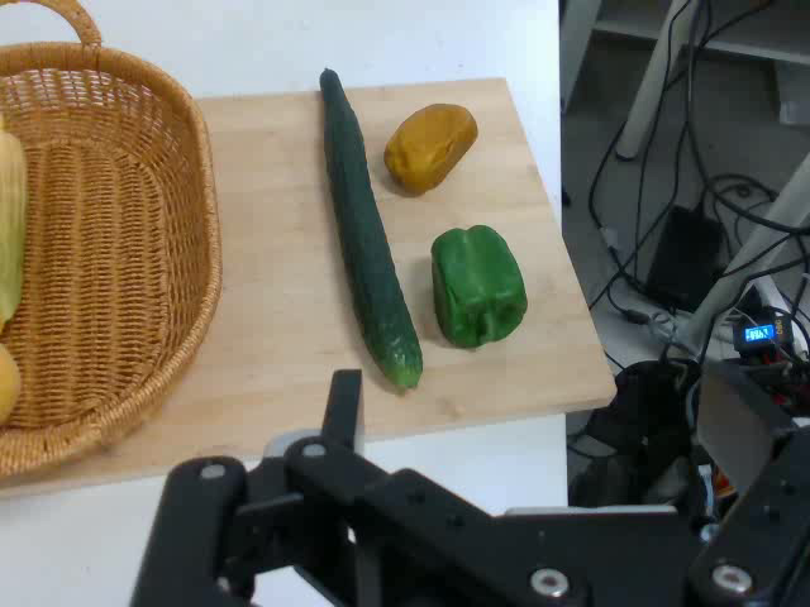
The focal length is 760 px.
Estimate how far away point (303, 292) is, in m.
0.614
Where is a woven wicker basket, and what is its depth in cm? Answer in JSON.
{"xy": [110, 321], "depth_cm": 57.6}
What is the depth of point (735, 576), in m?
0.094
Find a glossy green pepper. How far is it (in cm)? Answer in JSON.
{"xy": [479, 291], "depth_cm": 55.7}
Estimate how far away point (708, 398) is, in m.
0.184
